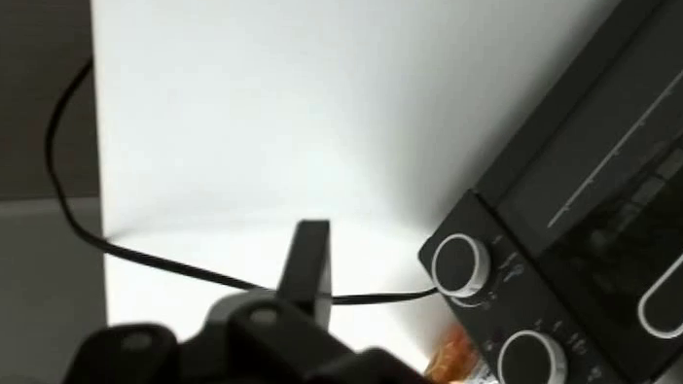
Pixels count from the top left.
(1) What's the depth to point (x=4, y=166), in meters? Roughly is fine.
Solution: It's 1.40 m away.
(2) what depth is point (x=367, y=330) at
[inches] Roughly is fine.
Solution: I'd say 24 in.
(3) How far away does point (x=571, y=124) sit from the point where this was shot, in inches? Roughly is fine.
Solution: Roughly 18 in from the viewpoint.
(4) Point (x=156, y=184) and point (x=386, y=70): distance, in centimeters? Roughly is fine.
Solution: About 16 cm.
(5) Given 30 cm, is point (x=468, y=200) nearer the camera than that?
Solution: no
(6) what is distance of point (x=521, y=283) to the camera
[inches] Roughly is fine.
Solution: I'd estimate 18 in.
